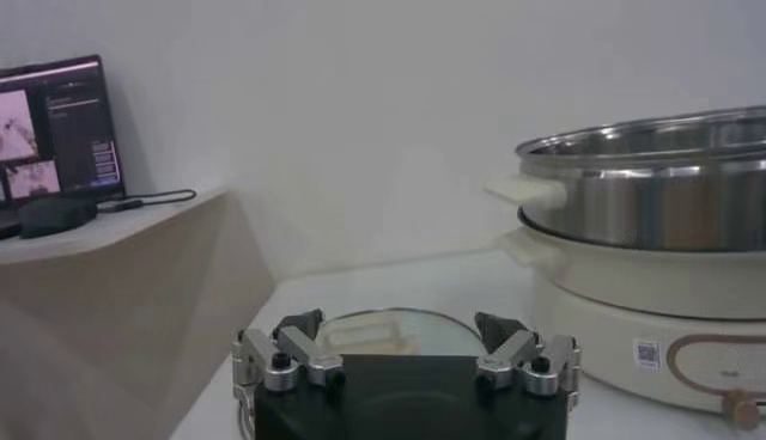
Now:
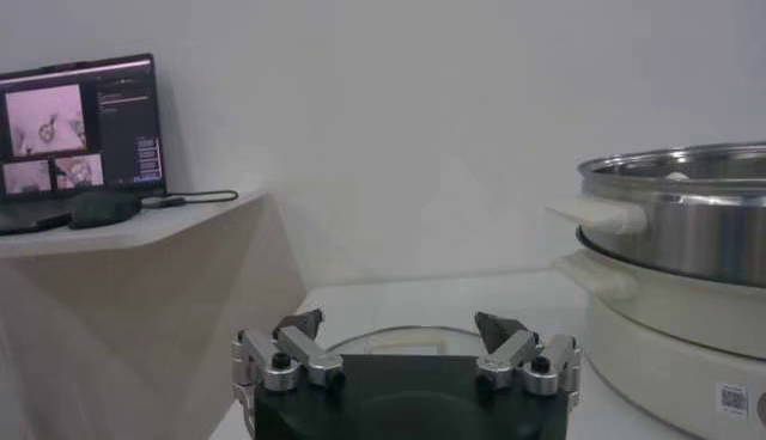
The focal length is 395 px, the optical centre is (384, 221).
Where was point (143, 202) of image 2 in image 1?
[99, 207]
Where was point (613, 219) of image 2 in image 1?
[538, 196]
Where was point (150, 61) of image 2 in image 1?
[98, 63]
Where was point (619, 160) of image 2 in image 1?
[556, 139]
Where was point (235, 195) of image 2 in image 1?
[193, 194]
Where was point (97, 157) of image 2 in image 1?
[51, 163]
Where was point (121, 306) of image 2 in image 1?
[91, 312]
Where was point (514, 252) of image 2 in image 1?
[474, 233]
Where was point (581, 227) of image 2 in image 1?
[522, 206]
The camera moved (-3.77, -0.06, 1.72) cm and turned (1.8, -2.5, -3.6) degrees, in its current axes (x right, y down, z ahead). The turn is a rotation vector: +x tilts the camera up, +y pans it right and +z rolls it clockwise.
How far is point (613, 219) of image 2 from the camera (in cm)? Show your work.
Match in image 1: (538, 196)
Lens distortion: small
Without the rotation = (538, 196) rotated by (-1.8, 2.5, 3.6) degrees = (559, 219)
Shift in x = 559 - 613 = -54 px
Pixels from centre = 559 - 384 = 175 px
Depth = (focal length * move right - pixels from centre * move ahead) / shift = (395 * (-3.77) - 175 * 1.72) / (-54) = (-1489.15 - 301) / (-54) = -1790.15 / (-54) = 33.2 cm
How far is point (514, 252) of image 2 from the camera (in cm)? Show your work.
Match in image 1: (474, 233)
Lens distortion: small
Without the rotation = (474, 233) rotated by (-1.8, 2.5, 3.6) degrees = (491, 252)
Shift in x = 491 - 514 = -23 px
Pixels from centre = 491 - 384 = 107 px
Depth = (focal length * move right - pixels from centre * move ahead) / shift = (395 * (-3.77) - 107 * 1.72) / (-23) = (-1489.15 - 184.04) / (-23) = -1673.19 / (-23) = 72.7 cm
